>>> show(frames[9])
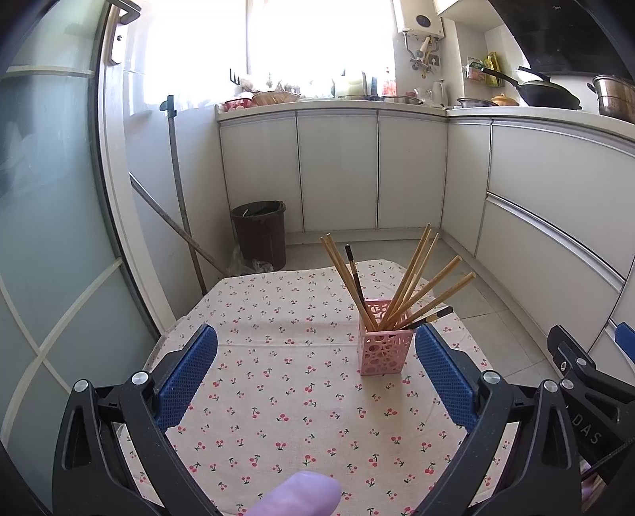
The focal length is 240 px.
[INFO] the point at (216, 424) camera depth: 271 mm.
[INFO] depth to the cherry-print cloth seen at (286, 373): 362 mm.
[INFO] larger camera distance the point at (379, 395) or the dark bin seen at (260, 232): The dark bin seen at (260, 232).
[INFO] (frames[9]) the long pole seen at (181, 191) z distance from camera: 613 mm.
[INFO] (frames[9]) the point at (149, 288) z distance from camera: 429 mm.
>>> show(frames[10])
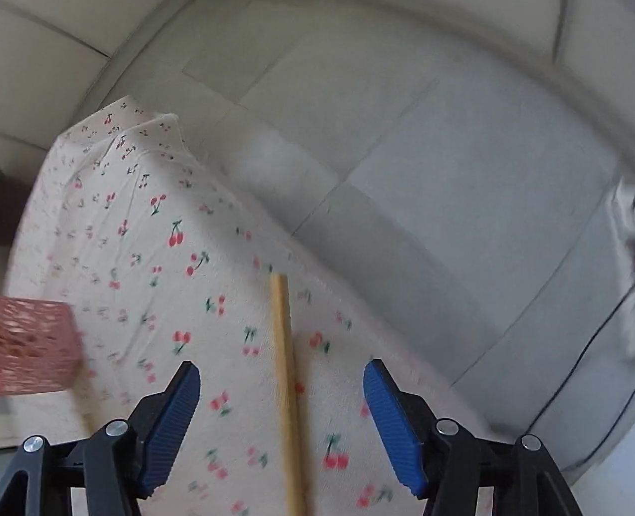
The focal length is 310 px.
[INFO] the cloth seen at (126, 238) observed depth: 199 mm.
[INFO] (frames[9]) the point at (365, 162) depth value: 1152 mm.
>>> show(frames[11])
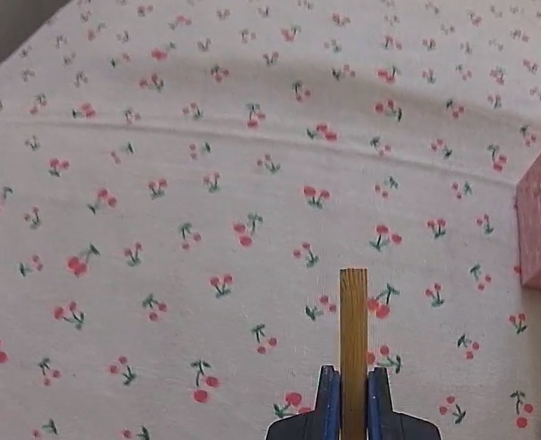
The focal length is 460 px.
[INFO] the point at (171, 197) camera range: 244 mm.
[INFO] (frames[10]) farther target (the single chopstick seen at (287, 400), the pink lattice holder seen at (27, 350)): The pink lattice holder.
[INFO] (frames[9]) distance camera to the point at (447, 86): 1255 mm.
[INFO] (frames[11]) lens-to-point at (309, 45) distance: 301 mm.
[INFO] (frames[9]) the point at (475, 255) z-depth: 980 mm.
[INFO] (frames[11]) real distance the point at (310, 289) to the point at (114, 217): 109 mm.
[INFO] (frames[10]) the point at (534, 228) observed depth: 322 mm.
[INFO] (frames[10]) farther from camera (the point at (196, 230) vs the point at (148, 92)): The point at (148, 92).
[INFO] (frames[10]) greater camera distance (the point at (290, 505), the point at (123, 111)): The point at (123, 111).
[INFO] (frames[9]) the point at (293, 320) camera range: 463 mm.
